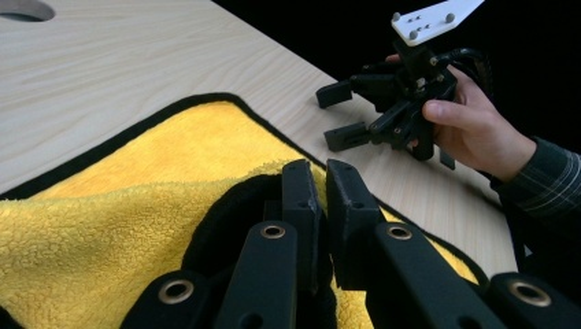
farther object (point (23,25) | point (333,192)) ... Point (23,25)
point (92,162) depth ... 0.18 metres
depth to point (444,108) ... 0.26 metres
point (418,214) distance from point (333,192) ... 0.22 metres
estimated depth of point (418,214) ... 0.28 metres
